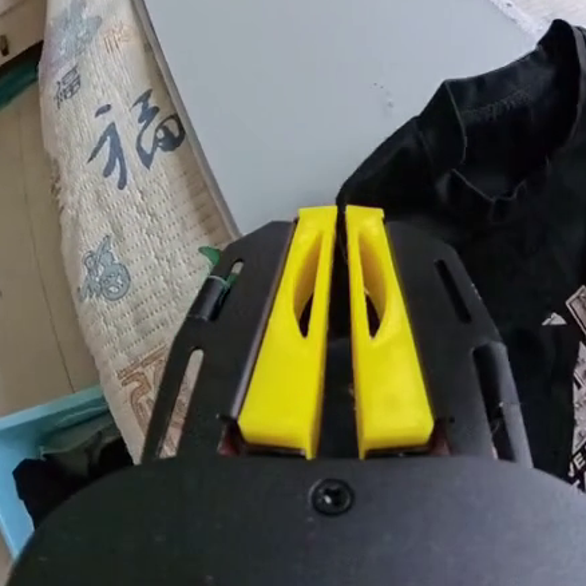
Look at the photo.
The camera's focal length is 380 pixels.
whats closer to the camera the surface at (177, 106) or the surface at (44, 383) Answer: Closer: the surface at (177, 106)
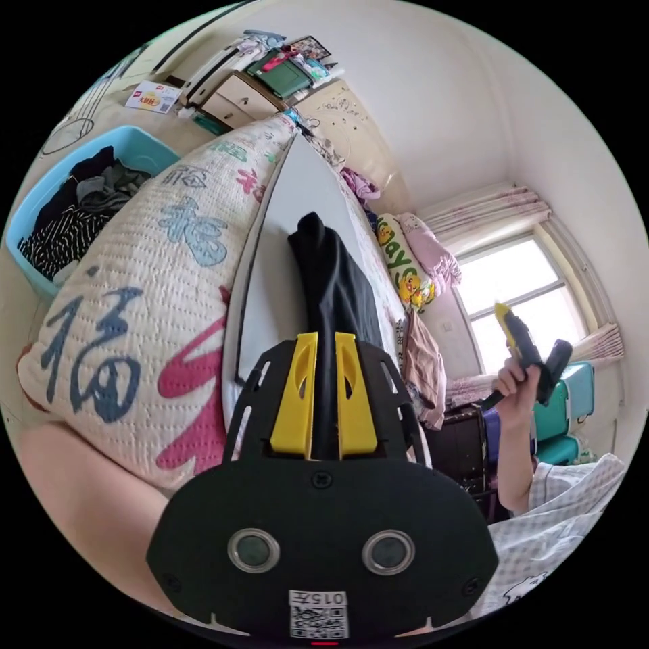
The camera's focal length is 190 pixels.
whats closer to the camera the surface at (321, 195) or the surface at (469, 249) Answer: Closer: the surface at (321, 195)
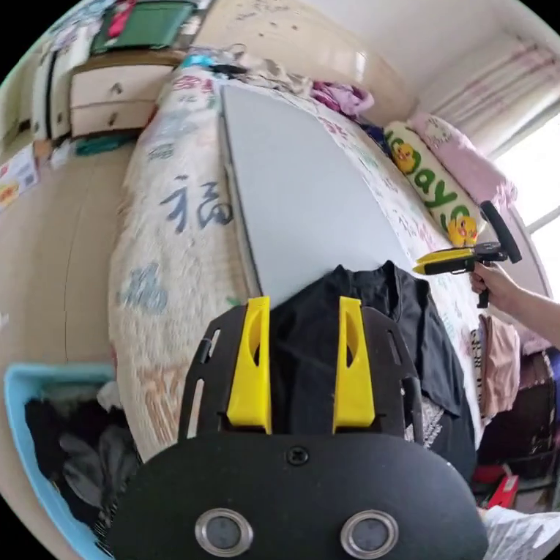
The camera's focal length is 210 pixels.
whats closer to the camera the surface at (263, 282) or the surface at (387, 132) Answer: Closer: the surface at (263, 282)
